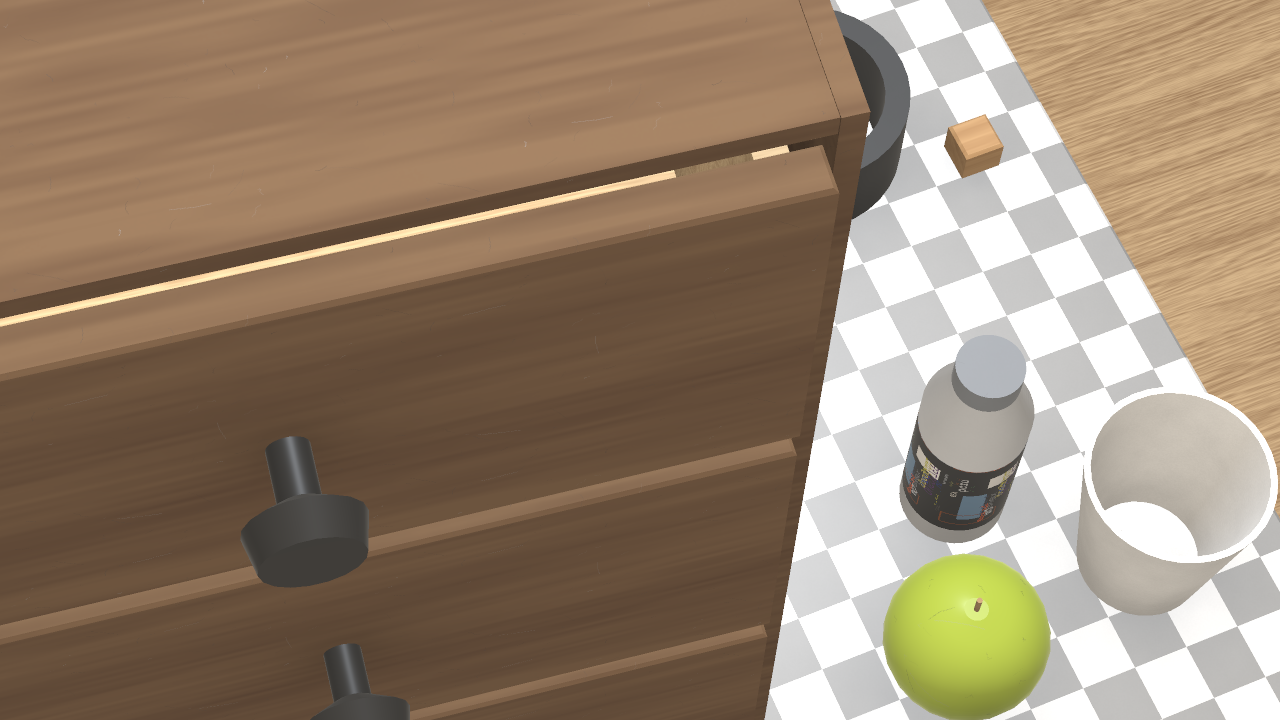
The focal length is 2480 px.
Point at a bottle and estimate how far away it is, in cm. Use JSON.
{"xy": [968, 441], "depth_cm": 106.2}
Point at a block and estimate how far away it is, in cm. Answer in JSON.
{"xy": [973, 146], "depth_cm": 122.4}
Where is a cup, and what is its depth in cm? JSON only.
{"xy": [1169, 497], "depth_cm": 114.6}
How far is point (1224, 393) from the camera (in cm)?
214.8
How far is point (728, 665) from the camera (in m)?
0.742
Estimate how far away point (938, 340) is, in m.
1.198
